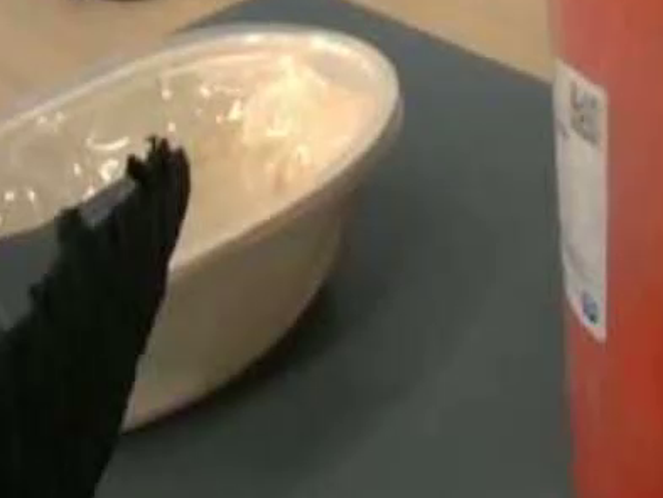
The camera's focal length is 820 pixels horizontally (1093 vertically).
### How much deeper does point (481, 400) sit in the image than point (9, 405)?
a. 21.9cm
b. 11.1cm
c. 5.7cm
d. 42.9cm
a. 21.9cm

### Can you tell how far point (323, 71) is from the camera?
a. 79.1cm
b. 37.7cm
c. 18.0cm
b. 37.7cm

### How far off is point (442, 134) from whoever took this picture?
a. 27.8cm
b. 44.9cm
b. 44.9cm

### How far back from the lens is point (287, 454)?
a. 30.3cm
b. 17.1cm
a. 30.3cm

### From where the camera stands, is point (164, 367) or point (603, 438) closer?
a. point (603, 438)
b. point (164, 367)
a. point (603, 438)

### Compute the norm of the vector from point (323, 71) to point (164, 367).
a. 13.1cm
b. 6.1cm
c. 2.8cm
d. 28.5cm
a. 13.1cm

